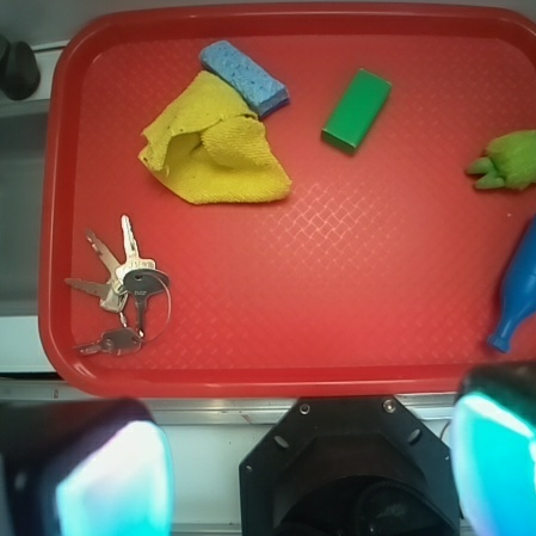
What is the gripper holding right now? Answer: The gripper doesn't appear to be holding anything.
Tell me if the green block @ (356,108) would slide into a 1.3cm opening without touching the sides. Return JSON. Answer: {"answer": false}
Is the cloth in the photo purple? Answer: No, the cloth is yellow.
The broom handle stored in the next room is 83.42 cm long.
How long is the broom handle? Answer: The broom handle is 83.42 cm long.
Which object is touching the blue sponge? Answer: The yellow cloth.
